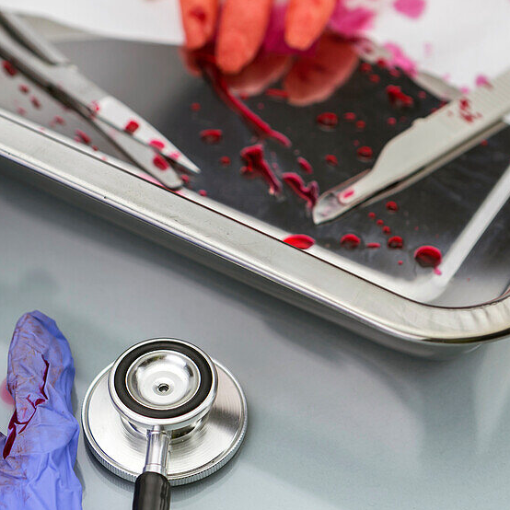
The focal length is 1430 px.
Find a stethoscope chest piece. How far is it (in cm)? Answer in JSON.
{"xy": [165, 413], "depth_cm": 37.9}
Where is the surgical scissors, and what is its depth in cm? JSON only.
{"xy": [54, 78], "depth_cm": 48.2}
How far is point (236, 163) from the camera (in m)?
0.47
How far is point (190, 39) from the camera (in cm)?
49.0
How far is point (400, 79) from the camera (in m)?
0.49
